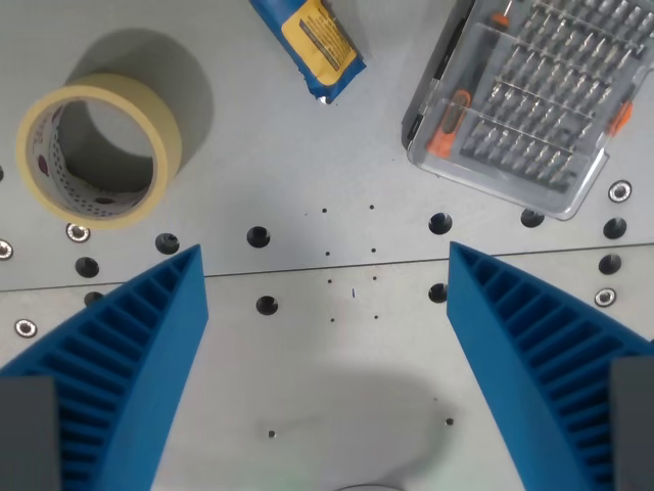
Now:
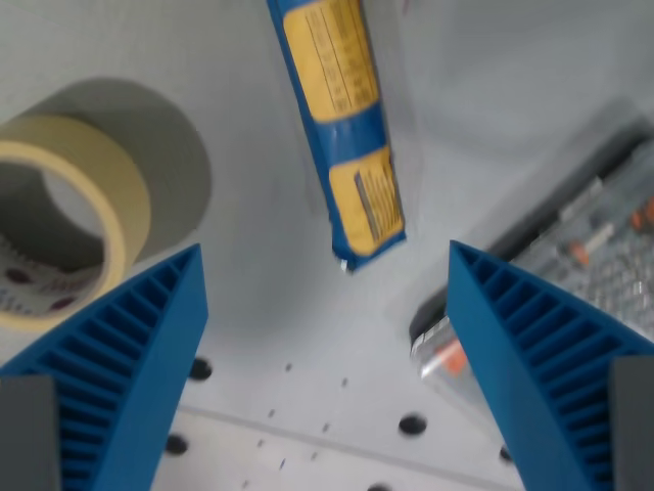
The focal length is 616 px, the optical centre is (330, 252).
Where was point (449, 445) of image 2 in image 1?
[476, 230]
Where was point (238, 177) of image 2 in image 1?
[226, 69]
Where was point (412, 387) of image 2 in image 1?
[424, 188]
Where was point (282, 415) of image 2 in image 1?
[335, 253]
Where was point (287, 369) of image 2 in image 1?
[323, 212]
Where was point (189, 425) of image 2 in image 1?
[271, 285]
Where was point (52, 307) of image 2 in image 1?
[133, 207]
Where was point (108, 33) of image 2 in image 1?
out of view
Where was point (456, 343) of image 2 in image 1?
[439, 132]
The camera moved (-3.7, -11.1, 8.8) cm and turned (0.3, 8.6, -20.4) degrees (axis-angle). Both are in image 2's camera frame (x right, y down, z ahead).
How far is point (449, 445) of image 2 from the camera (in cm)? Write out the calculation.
Same point in image 1: (476, 230)
Lens distortion: small
Corrected for the turn = (476, 230) rotated by (-0.3, -8.6, 20.4) degrees = (381, 269)
Shift in y = 269 - 445 = -176 px
Pixels from centre = 269 - 252 = 17 px
Depth = (focal length * move down - pixels from centre * move ahead) / shift = (616 * (-11.1) - 17 * 8.8) / (-176) = (-6837.6 - 149.6) / (-176) = -6987.2 / (-176) = 39.7 cm
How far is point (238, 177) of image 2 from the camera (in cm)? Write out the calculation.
Same point in image 1: (226, 69)
Lens distortion: small
Corrected for the turn = (226, 69) rotated by (-0.3, -8.6, 20.4) degrees = (203, 25)
Shift in y = 25 - 177 = -152 px
Pixels from centre = 25 - 252 = -227 px
Depth = (focal length * move down - pixels from centre * move ahead) / shift = (616 * (-11.1) - (-227) * 8.8) / (-152) = (-6837.6 - (-1997.6)) / (-152) = -4840 / (-152) = 31.8 cm
